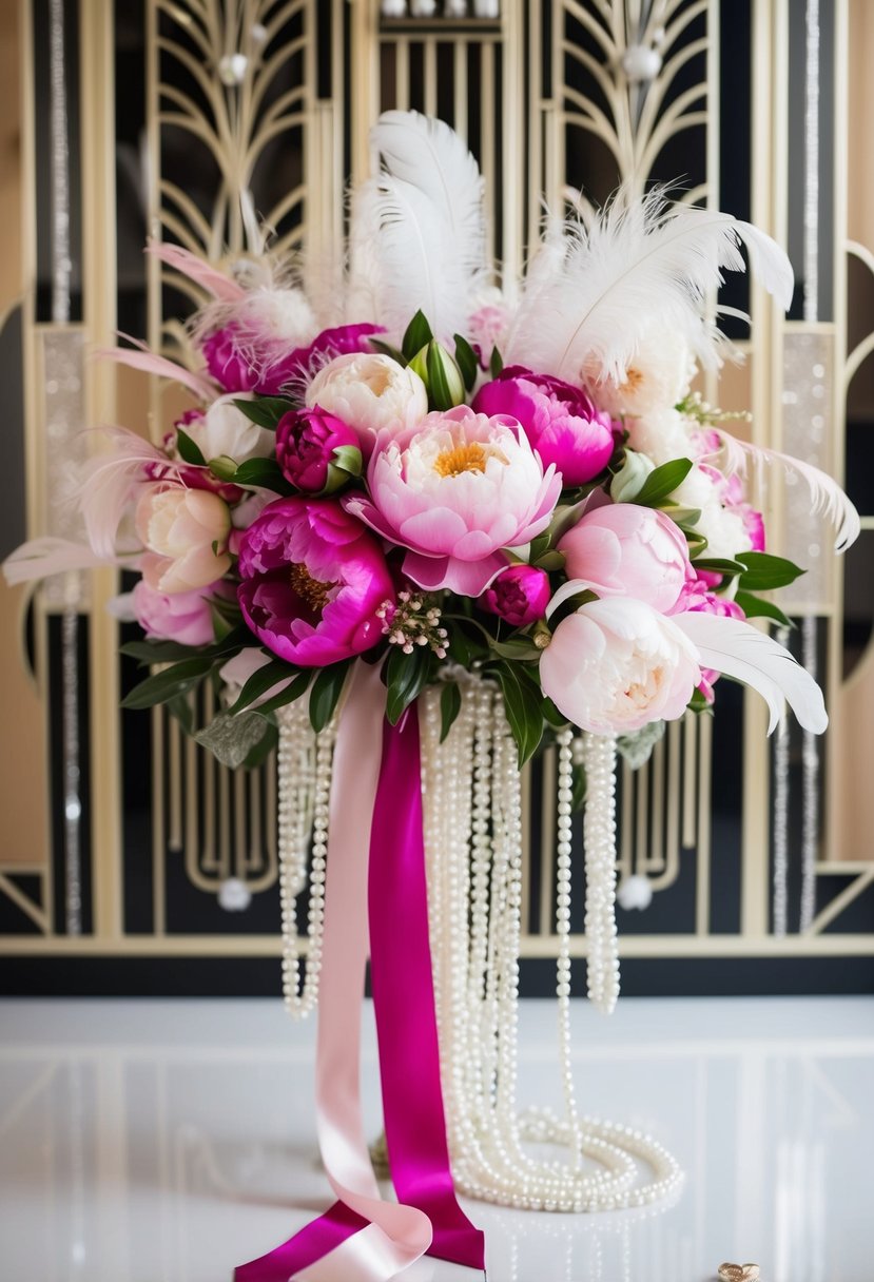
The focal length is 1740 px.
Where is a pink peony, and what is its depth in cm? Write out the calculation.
Location: (458, 498)
Opposite edges: (348, 510), (555, 474)
Size in the image = sqrt((555 - 348)**2 + (510 - 474)**2) = 210 px
Physical size ~ 14.1 cm
Distance = focal length * physical size / size in the image = 1740 * 14.1 / 210 = 116.8 cm
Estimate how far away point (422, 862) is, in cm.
128.3
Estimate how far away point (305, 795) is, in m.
1.347
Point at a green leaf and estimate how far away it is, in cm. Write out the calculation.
Location: (522, 707)
Opposite edges: (510, 663), (532, 755)
Size in the image = sqrt((532 - 510)**2 + (755 - 663)**2) = 95 px
Physical size ~ 6.7 cm
Distance = focal length * physical size / size in the image = 1740 * 6.7 / 95 = 122.7 cm
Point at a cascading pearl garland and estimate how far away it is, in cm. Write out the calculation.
Location: (486, 950)
Opposite edges: (424, 693), (582, 1208)
Size in the image = sqrt((582 - 424)**2 + (1208 - 693)**2) = 539 px
Physical size ~ 41.2 cm
Distance = focal length * physical size / size in the image = 1740 * 41.2 / 539 = 133.0 cm
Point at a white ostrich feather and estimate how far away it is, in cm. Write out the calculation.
Location: (638, 286)
Opposite edges: (507, 350), (761, 232)
Size in the image = sqrt((761 - 507)**2 + (350 - 232)**2) = 280 px
Physical size ~ 19.9 cm
Distance = focal length * physical size / size in the image = 1740 * 19.9 / 280 = 123.7 cm
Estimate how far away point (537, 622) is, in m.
1.191
